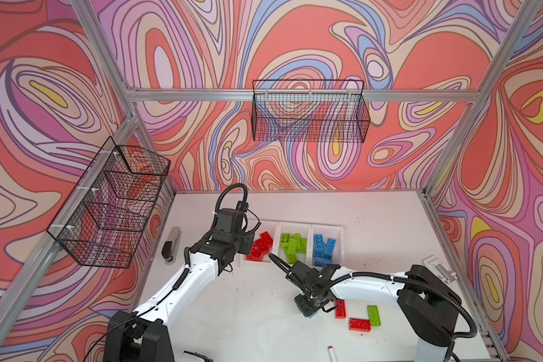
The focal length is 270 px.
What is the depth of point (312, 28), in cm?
80.6
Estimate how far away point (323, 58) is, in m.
0.877
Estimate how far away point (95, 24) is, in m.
0.756
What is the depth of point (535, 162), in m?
0.730
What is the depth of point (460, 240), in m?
1.057
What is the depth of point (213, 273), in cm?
57.5
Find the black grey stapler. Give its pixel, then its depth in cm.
(171, 245), 99.7 cm
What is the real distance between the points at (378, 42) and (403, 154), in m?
0.466
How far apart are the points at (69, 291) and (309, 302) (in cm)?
63.0
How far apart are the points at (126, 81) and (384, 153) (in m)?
0.989
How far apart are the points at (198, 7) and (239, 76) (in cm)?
21.0
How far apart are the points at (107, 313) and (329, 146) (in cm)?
97.4
